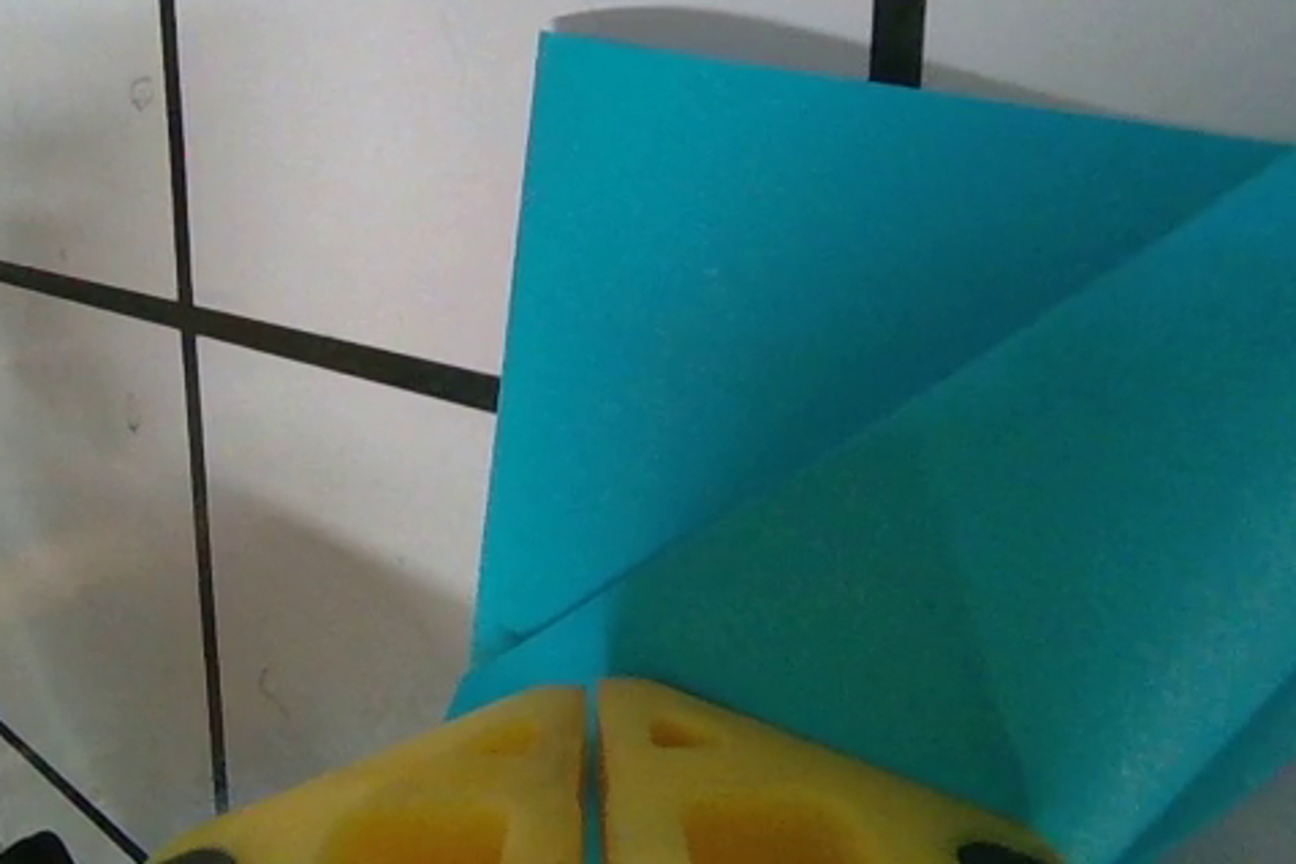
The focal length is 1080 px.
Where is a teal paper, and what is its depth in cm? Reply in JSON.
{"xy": [1096, 577], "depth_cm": 6.5}
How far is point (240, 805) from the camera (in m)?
0.159
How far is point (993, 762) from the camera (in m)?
0.070
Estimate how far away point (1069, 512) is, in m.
0.066
